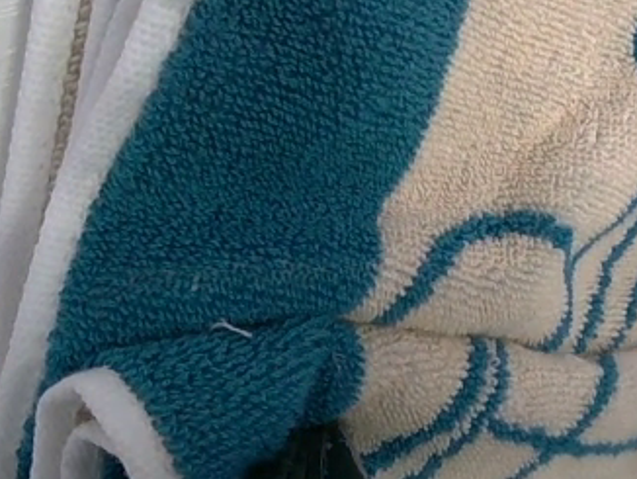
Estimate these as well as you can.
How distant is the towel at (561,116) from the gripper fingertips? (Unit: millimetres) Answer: ~75 millimeters.
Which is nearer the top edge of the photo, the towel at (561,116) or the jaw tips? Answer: The towel at (561,116).
